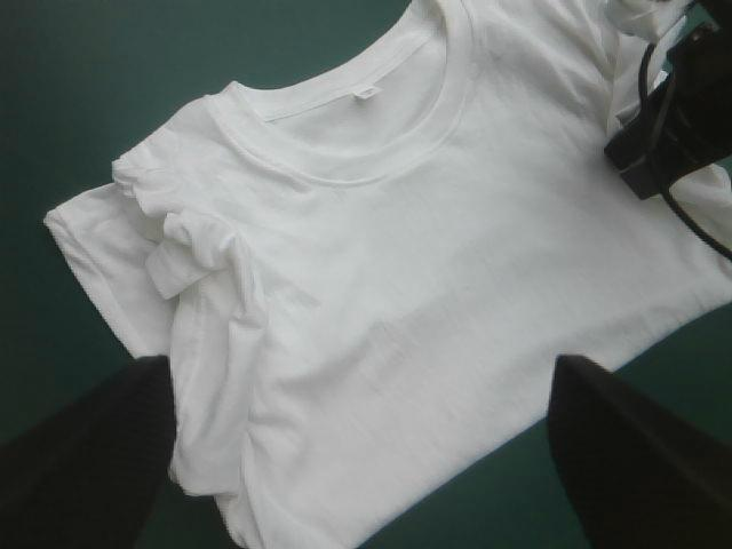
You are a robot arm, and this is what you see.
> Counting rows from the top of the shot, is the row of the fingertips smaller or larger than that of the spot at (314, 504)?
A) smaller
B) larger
A
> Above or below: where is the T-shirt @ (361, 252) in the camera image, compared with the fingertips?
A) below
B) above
B
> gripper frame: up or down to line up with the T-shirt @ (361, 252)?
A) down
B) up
A
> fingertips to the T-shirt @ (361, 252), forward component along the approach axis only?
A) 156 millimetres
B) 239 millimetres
B
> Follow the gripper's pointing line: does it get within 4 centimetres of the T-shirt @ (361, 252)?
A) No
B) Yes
A
